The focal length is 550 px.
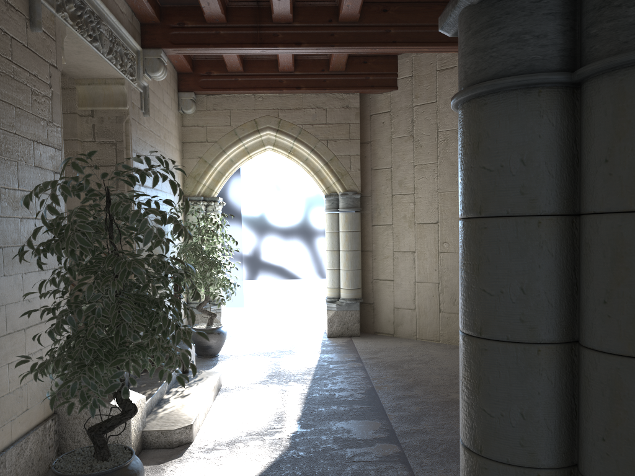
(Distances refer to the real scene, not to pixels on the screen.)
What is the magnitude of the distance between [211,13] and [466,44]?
4.18 metres

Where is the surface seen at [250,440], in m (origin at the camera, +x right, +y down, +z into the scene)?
(-0.41, 1.09, 3.37)

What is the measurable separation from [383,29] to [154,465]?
13.2ft

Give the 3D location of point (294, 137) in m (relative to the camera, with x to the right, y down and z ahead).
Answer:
(-0.28, -1.51, 6.57)

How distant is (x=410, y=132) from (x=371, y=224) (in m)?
1.19

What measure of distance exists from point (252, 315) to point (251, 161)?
2395mm

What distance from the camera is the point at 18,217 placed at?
2.69 m

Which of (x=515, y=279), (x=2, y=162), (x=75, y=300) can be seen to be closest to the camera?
(x=515, y=279)

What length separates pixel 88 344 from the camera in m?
2.09

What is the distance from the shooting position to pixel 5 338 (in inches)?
100

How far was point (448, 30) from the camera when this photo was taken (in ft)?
3.87

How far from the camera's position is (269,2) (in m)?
4.87

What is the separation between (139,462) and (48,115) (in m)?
1.94

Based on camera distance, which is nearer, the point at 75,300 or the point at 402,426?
the point at 75,300

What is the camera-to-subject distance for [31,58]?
9.35 feet

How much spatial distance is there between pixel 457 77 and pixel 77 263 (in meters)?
4.91

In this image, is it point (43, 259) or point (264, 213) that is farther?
point (264, 213)

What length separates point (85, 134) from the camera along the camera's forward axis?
4491 mm

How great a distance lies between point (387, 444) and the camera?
3284 mm

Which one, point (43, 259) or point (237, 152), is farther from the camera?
point (237, 152)

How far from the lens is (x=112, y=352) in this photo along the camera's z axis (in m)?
2.23

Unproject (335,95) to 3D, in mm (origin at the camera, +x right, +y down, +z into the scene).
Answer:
(211, -2005, 6560)

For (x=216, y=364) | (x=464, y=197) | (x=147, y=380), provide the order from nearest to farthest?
1. (x=464, y=197)
2. (x=147, y=380)
3. (x=216, y=364)
